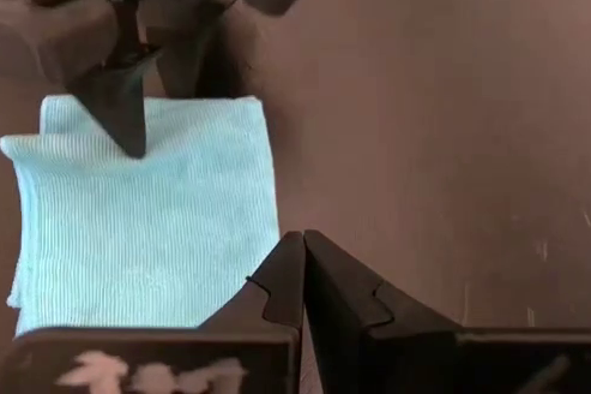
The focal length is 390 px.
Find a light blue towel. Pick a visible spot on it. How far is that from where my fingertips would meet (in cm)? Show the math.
Where the fingertips would meet: at (300, 246), depth ≈ 10.9 cm
Light blue towel: at (150, 232), depth ≈ 23.3 cm
Forward = object depth - fingertip depth = 23.3 - 10.9 = 12.4 cm
Right of the fingertips ≈ -7.8 cm
Down from the fingertips ≈ 1.3 cm
Distance = √(forward² + right² + down²) = √(12.4² + (-7.8)² + 1.3²) = 14.7 cm
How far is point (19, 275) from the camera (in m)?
0.23
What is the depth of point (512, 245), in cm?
23.6
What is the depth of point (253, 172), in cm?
24.4
